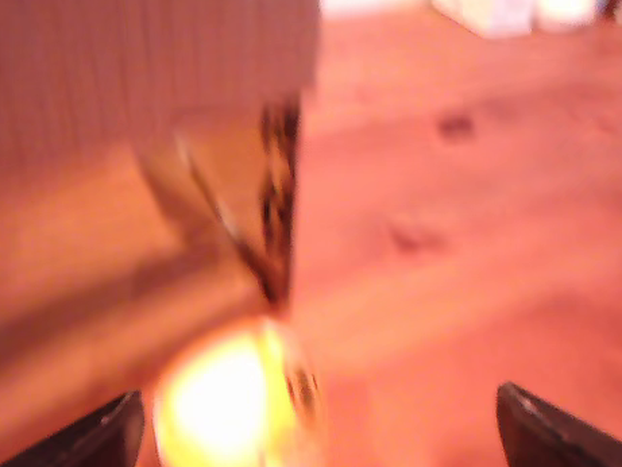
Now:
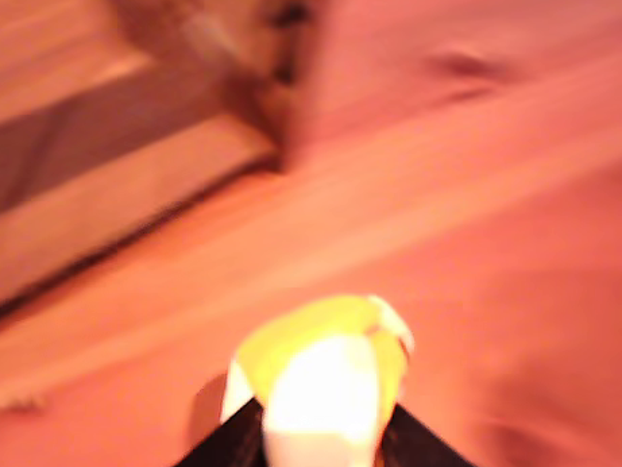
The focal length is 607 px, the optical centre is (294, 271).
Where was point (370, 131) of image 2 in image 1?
[341, 282]
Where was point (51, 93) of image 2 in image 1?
[124, 266]
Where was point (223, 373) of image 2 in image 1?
hidden
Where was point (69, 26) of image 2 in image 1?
[135, 225]
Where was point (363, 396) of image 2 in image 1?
moved
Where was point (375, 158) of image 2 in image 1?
[345, 299]
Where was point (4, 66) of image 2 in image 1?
[92, 251]
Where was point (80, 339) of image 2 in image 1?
hidden
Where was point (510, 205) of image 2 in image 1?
[443, 326]
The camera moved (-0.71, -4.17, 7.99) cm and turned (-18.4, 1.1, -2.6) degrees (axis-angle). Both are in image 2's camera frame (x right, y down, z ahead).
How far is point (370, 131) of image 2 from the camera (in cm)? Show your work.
Same point in image 1: (341, 282)
Lens distortion: small
Corrected for the turn = (341, 282) rotated by (18.4, -1.1, 2.6) degrees = (335, 83)
Parallax in y = 83 - 131 = -48 px
Pixels from centre = 83 - 271 = -188 px
Depth = (focal length × move down - pixels from centre × move ahead) / parallax = (607 × (-4.17) - (-188) × 7.99) / (-48) = (-2531.19 - (-1502.12)) / (-48) = -1029.07 / (-48) = 21.4 cm
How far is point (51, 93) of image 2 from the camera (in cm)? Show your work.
Same point in image 1: (124, 266)
Lens distortion: small
Corrected for the turn = (124, 266) rotated by (18.4, -1.1, 2.6) degrees = (106, 54)
Parallax in x = 106 - 51 = 55 px
Pixels from centre = 106 - 294 = -188 px
Depth = (focal length × move right - pixels from centre × move ahead) / parallax = (607 × (-0.71) - (-188) × 7.99) / 55 = (-430.97 - (-1502.12)) / 55 = 1071.15 / 55 = 19.5 cm
